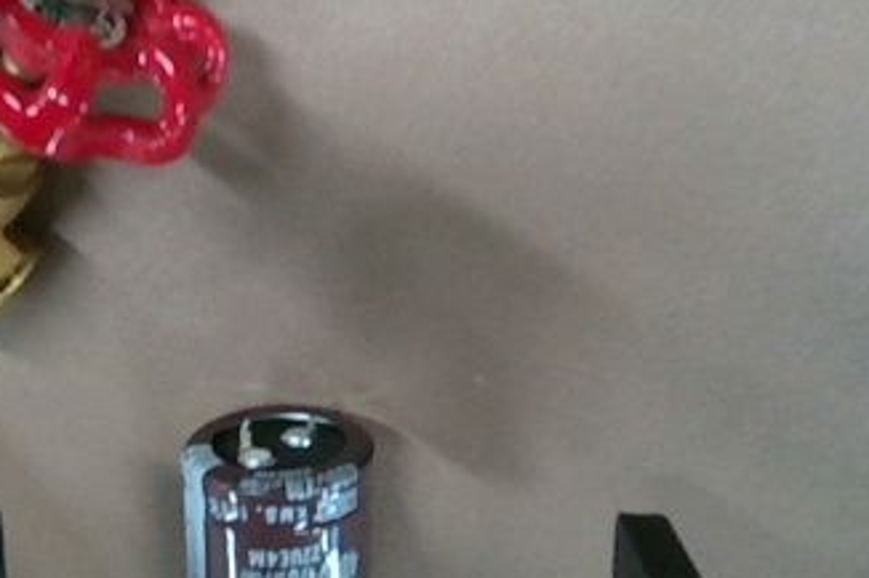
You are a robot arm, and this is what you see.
<question>If the camera panned left, would the valve's distance from the centre of the view grow? Answer in JSON.</question>
<answer>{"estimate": "no"}</answer>
<question>If I pad the canvas so the valve ends up centred, which side needs no padding, right or left? Answer in JSON.</question>
<answer>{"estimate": "right"}</answer>
<question>After spinning the image a full circle, would the dark brown cylindrical capacitor lie left or right of centre? Answer in JSON.</question>
<answer>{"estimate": "left"}</answer>
